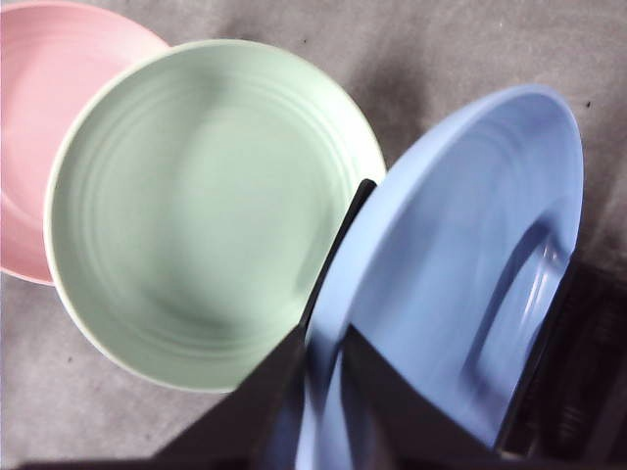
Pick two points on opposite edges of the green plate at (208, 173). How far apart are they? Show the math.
True size ≈ 18.9 cm
Edges: (107, 355), (286, 52)
Apparent size = √((286 - 107)² + (355 - 52)²) = 352 px
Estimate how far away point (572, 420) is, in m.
0.238
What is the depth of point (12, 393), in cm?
41.7
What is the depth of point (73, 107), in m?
0.340
